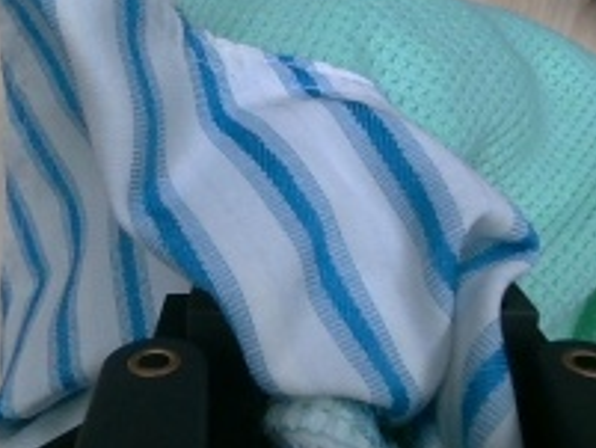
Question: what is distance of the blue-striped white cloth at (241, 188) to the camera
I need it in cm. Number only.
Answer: 8.4

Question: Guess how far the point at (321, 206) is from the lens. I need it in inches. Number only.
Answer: 3.3

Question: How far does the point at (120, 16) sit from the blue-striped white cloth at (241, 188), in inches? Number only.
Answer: 1.1

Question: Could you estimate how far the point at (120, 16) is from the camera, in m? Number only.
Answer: 0.081

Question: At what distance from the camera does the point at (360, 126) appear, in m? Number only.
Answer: 0.087

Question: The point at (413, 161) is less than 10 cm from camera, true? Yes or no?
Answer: yes

